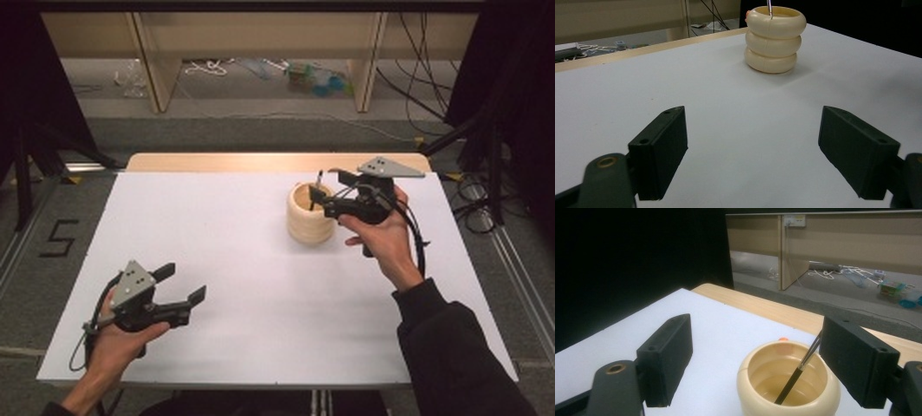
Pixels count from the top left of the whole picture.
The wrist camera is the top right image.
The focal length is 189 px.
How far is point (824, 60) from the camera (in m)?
0.41
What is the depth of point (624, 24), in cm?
130.0
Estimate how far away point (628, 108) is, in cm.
25.8
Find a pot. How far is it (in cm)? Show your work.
Location: (776, 39)
Endpoints: (746, 34), (800, 45)
Size in pixels = √((800 − 746)² + (45 − 34)²) = 55 px
Real size ≈ 9.8 cm
Distance = focal length × real size / size in pixels = 189 × 9.8 / 55 = 33.7 cm
